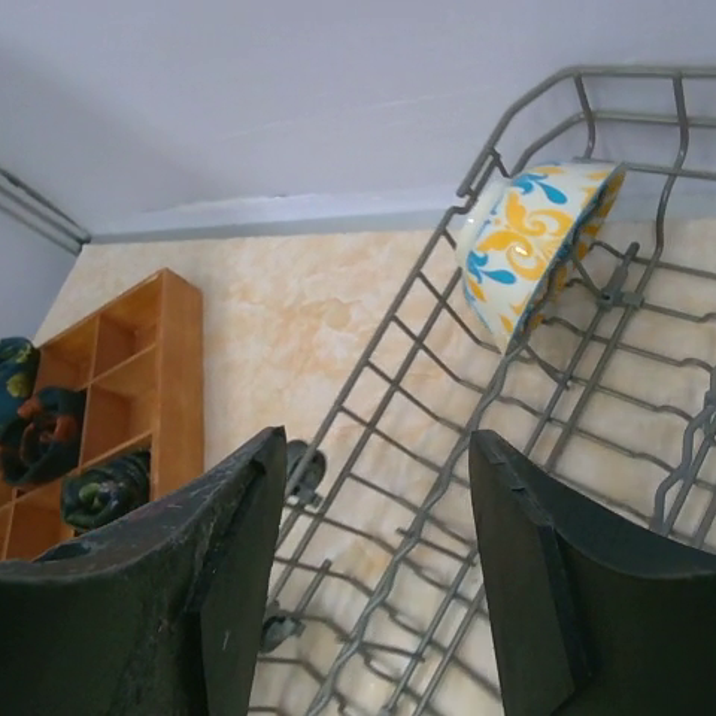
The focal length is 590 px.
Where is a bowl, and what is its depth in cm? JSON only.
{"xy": [521, 230], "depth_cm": 27.6}
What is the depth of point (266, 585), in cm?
12.4
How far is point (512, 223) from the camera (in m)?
0.280
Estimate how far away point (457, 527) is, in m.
0.347
